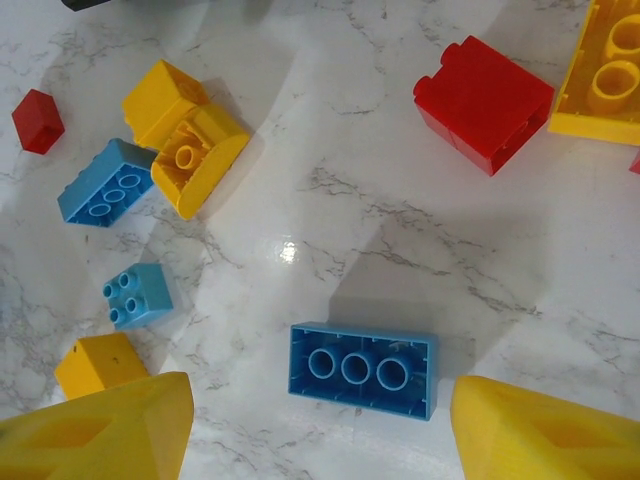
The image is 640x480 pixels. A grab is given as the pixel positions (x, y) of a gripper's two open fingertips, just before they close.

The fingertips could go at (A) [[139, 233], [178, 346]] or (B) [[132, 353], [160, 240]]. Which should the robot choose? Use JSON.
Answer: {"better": "A", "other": "blocked"}

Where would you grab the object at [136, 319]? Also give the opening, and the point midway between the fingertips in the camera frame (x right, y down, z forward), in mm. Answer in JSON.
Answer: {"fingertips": [[121, 253], [174, 345]], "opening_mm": 75, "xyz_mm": [-109, 34, 247]}

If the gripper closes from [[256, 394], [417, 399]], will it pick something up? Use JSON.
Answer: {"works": false, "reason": "finger_hits_object"}

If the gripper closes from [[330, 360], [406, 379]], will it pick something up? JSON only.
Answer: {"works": false, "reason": "too_narrow"}

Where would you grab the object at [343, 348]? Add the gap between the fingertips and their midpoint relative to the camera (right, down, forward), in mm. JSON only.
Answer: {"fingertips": [[365, 419], [369, 302]], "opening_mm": 54, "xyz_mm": [22, 55, 182]}

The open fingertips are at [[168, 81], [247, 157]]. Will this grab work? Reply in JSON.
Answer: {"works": true}

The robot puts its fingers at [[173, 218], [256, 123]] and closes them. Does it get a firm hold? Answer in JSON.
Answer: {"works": true}

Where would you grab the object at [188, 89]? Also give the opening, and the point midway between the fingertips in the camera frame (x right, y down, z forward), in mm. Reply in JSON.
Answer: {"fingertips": [[163, 207], [213, 67]], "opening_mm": 90, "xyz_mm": [-80, -63, 238]}

